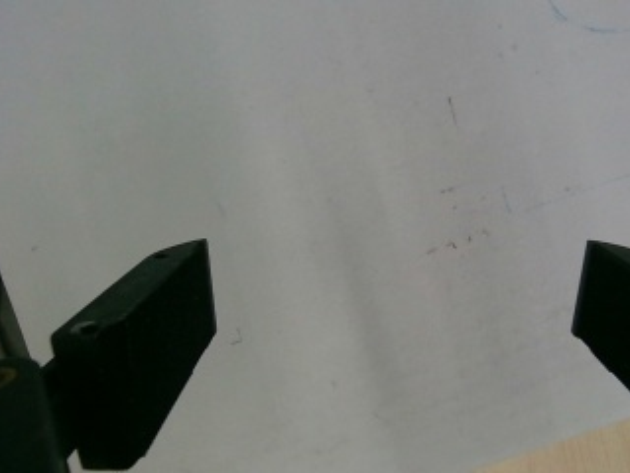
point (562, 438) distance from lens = 211 millimetres
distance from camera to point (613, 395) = 209 millimetres
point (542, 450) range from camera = 212 millimetres
